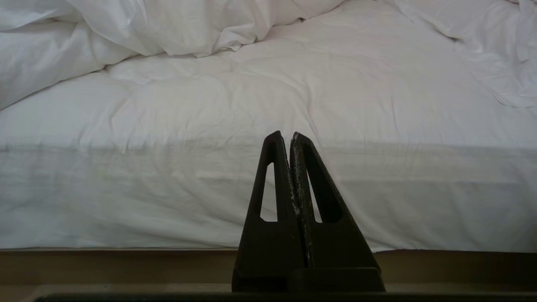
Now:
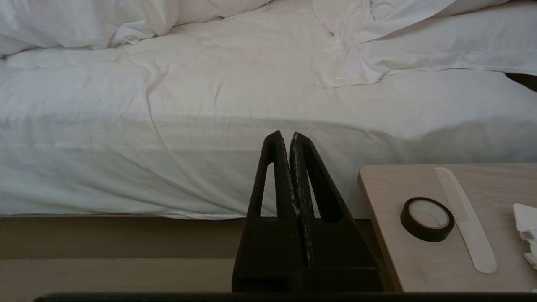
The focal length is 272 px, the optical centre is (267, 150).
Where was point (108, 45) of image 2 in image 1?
[211, 52]
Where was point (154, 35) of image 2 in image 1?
[255, 40]
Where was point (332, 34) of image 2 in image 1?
[455, 40]
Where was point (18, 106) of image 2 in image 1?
[156, 129]
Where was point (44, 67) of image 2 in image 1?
[161, 80]
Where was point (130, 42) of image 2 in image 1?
[232, 49]
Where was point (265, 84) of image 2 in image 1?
[441, 103]
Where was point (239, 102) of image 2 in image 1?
[423, 124]
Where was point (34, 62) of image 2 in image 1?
[144, 73]
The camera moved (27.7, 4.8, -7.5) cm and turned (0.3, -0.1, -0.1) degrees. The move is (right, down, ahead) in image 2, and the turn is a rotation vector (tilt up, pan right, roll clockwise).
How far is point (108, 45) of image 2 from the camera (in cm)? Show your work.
Match in image 1: (211, 52)
Lens distortion: small
With the camera's turn undone = (211, 52) rotated by (-0.3, 0.1, 0.1) degrees = (212, 54)
Disparity in x = 212 - 108 = 104 px
Pixels from centre = 212 - 267 = -55 px
Depth = (focal length * move right - pixels from centre * move ahead) / disparity = (272 * 27.7 - (-55) * (-7.5)) / 104 = (7534.4 - 412.5) / 104 = 7121.9 / 104 = 68.5 cm
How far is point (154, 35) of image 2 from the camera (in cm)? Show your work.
Match in image 1: (255, 40)
Lens distortion: small
With the camera's turn undone = (255, 40) rotated by (-0.3, 0.1, 0.1) degrees = (256, 42)
Disparity in x = 256 - 154 = 102 px
Pixels from centre = 256 - 267 = -11 px
Depth = (focal length * move right - pixels from centre * move ahead) / disparity = (272 * 27.7 - (-11) * (-7.5)) / 102 = (7534.4 - 82.5) / 102 = 7451.9 / 102 = 73.1 cm
